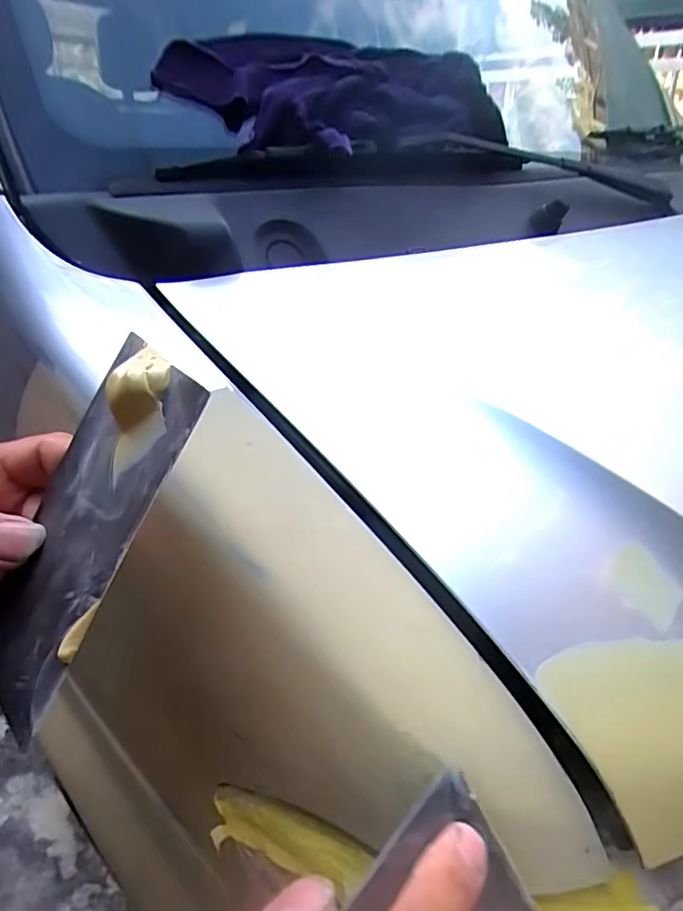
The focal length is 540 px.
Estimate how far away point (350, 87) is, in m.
0.405
